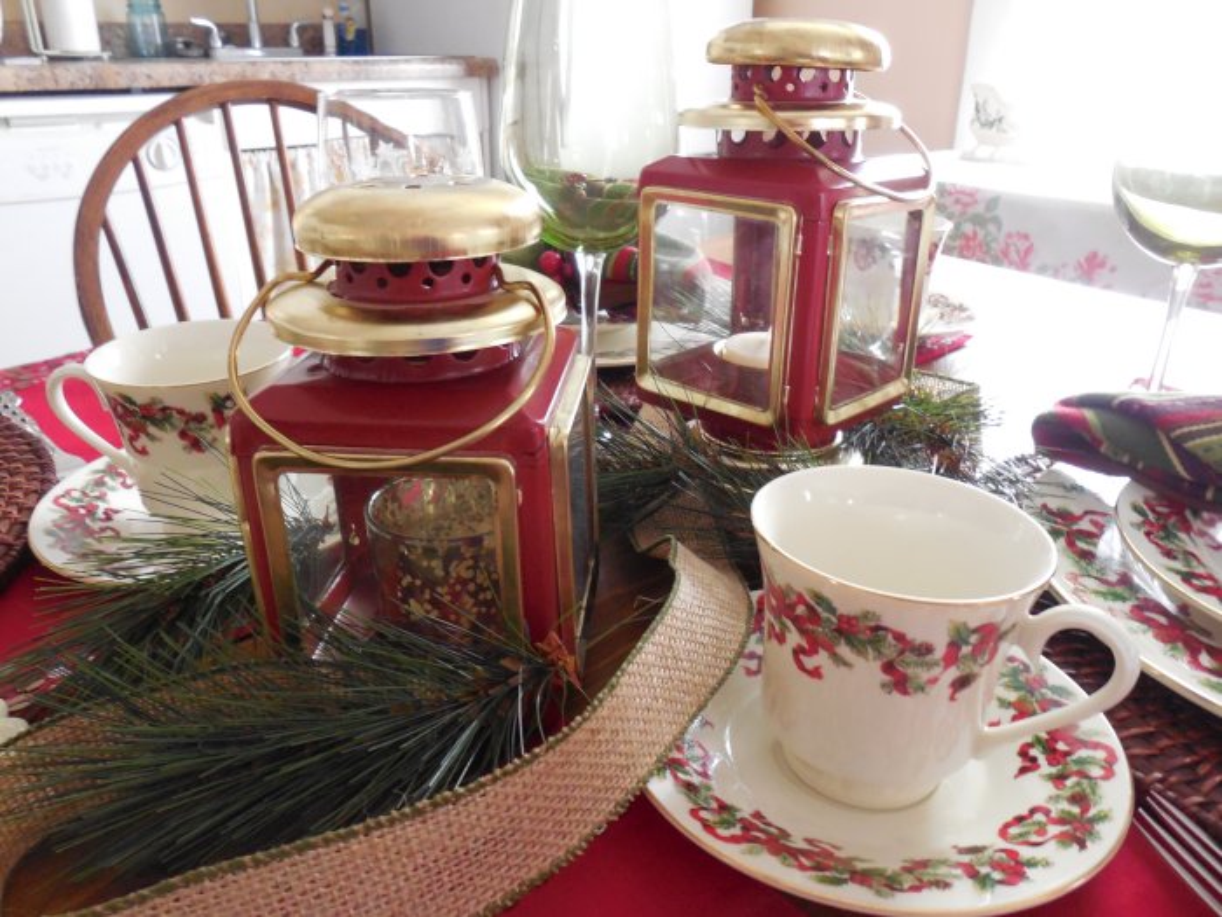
- Determine whether the white teacup at (905, 627) is narrower than 60 millimetres. Answer yes or no.
- No.
- need width of the teacup and saucer set at (903, 708)
- 147 millimetres.
- What does the small red lantern at (423, 421) measure across?
- 111 millimetres.
- Actual length of the white saucer at (919, 842), please.
- 147 millimetres.
